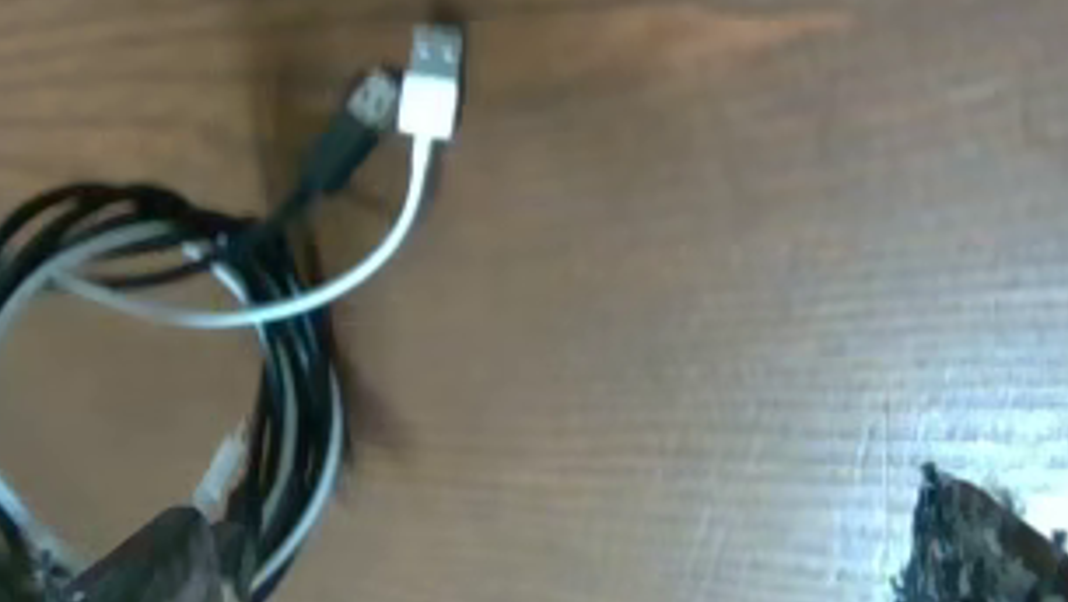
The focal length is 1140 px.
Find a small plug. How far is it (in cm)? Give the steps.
Location: (432, 64)
Edge pixels: (425, 139), (439, 24)
Apparent size = sqrt((439 - 425)^2 + (139 - 24)^2) = 116 px
Real size: about 2.9 cm
Depth = focal length * real size / apparent size = 1140 * 2.9 / 116 = 28.5 cm
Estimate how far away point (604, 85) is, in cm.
25.9
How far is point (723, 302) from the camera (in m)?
0.249
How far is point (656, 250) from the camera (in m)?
0.257
